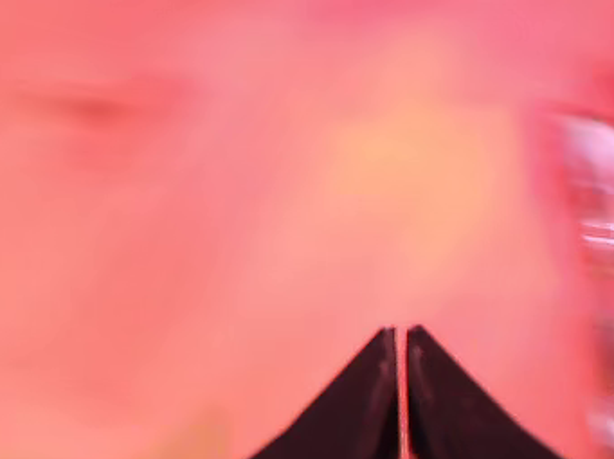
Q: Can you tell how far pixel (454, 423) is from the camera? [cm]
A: Approximately 9.8 cm
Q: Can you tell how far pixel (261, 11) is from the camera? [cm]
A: Approximately 27.5 cm
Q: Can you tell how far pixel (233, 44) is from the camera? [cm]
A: Approximately 27.4 cm
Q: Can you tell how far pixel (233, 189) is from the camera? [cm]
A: Approximately 27.1 cm
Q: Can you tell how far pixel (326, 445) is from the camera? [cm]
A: Approximately 9.5 cm
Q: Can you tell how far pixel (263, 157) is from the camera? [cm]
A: Approximately 27.2 cm
